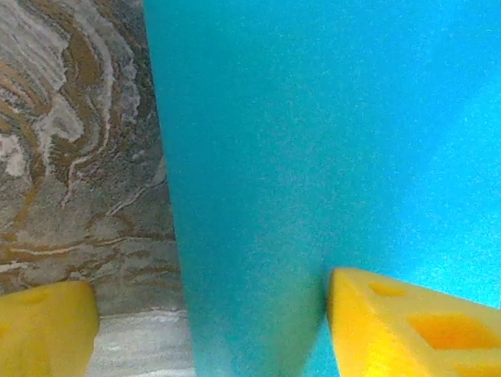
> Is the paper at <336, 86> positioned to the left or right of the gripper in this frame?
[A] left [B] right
[B]
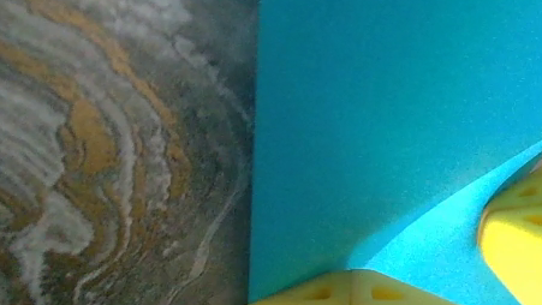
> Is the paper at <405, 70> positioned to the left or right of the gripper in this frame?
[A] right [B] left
[A]
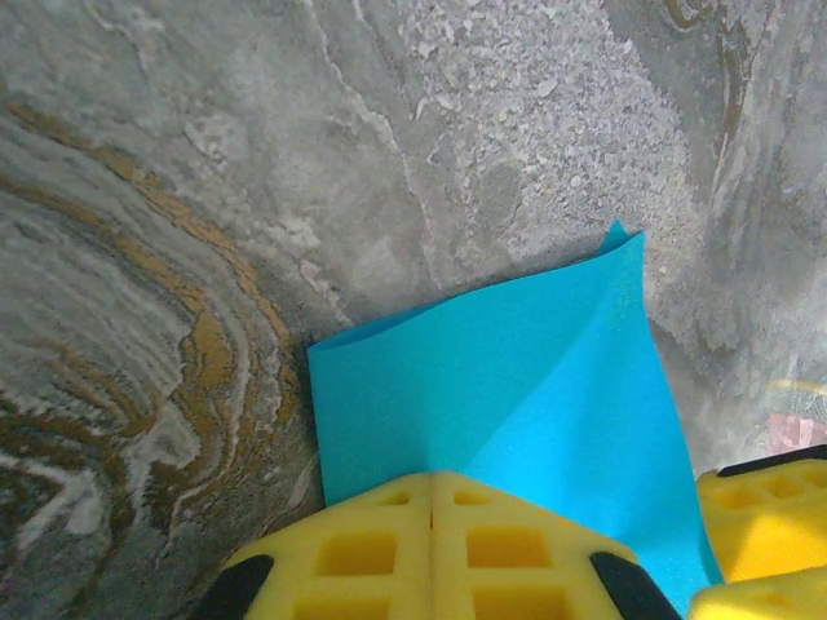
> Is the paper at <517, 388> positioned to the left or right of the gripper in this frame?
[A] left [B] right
[B]
